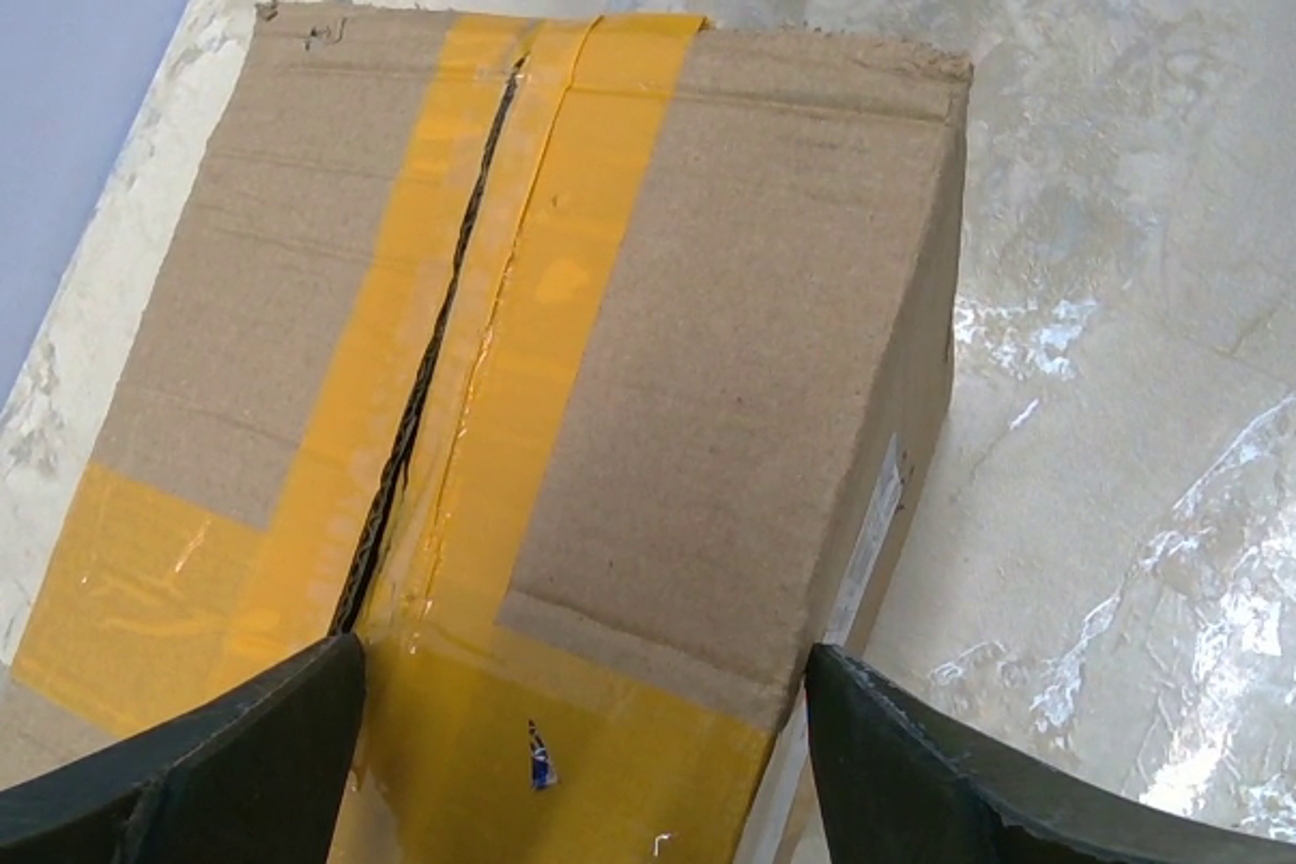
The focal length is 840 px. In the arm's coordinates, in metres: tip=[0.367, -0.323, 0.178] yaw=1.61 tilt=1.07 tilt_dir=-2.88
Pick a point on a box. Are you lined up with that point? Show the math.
Box: pixel (540, 364)
Spot straight below the gripper: (582, 660)
Gap right in the image ≈ 0.001 m
Gap up in the image ≈ 0.048 m
Image right, in the arm's axes = (cos(yaw), sin(yaw)) = (cos(1.61), sin(1.61)) = (-0.039, 0.999)
Image up, in the arm's axes = (-sin(yaw), cos(yaw)) = (-0.999, -0.039)
Move = gap right × image right + gap up × image up = 0.001 × (-0.039, 0.999) + 0.048 × (-0.999, -0.039) = (-0.048, -0.001) m
Goal = tip + move = (0.367, -0.323) + (-0.048, -0.001) = (0.319, -0.324) m
Distance to move = √((-0.048)² + (-0.001)²) = 0.048 m
Lined up (within 0.02 m)? 0.048 ≥ 0.02, so no
